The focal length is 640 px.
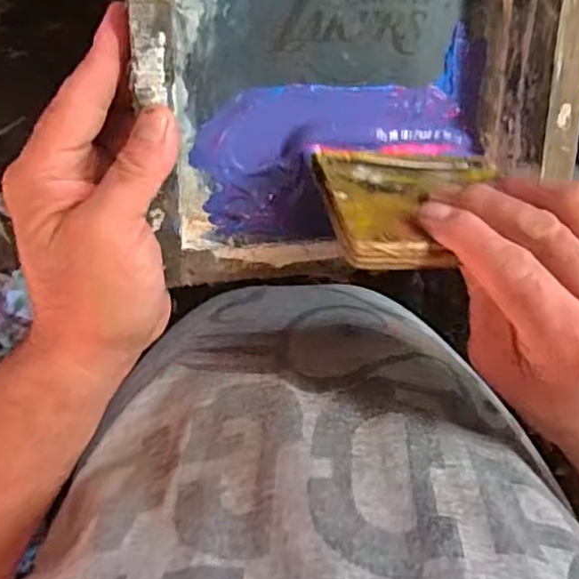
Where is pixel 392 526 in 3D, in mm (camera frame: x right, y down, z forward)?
(45, 99, 280)

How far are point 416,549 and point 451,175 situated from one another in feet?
0.586

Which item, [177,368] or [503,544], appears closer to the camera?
[503,544]

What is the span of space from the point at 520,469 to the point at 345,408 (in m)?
0.093

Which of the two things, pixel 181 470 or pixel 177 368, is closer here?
pixel 181 470

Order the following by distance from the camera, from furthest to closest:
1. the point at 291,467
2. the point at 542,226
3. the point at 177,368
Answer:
the point at 177,368, the point at 291,467, the point at 542,226

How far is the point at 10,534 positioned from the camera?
343 millimetres

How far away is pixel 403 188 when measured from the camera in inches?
12.52

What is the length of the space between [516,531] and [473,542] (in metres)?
0.021

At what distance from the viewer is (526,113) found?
357 millimetres

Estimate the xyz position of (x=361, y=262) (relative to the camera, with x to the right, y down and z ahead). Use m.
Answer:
(0.032, -0.013, 0.279)

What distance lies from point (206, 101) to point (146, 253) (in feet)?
0.337

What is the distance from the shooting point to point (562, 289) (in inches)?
10.17

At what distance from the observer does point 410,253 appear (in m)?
0.281

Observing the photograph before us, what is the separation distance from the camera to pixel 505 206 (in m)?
0.276

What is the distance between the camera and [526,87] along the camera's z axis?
0.355m

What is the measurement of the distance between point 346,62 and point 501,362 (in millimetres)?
182

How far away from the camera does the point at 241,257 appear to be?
1.134 feet

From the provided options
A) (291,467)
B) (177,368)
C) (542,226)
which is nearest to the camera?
(542,226)

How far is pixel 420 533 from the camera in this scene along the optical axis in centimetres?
27.5

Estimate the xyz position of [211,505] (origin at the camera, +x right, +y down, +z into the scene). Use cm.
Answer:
(-3.4, 9.6, 30.5)

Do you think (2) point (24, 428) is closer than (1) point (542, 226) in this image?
No

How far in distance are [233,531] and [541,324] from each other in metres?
0.158
